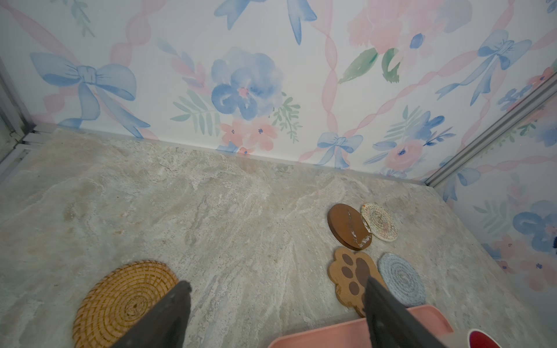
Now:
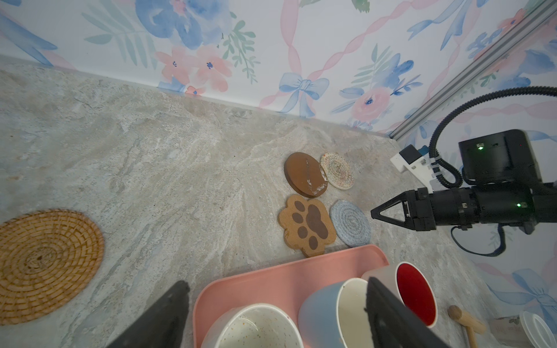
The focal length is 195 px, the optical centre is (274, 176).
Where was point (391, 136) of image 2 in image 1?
[427, 183]
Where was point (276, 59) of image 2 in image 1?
[316, 122]
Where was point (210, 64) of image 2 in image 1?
[260, 130]
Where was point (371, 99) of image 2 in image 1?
[403, 150]
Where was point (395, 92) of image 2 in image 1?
[428, 143]
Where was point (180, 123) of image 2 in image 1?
[236, 180]
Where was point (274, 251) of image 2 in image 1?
[328, 308]
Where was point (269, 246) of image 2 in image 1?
[322, 303]
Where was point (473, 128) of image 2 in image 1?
[520, 176]
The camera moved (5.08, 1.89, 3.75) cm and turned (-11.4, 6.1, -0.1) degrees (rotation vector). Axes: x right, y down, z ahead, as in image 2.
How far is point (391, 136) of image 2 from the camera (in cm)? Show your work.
Match in image 1: (427, 183)
Lens distortion: small
Without the rotation = (427, 183) rotated by (11.4, -6.1, 0.1) degrees = (398, 145)
Shift in y = 145 − 136 = 9 px, too small to triangulate
Depth by eye ≈ 79.5 cm
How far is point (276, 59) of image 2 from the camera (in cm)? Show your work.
Match in image 1: (316, 122)
Lens distortion: small, but non-square pixels can throw off triangulation
Depth by eye ≈ 43.0 cm
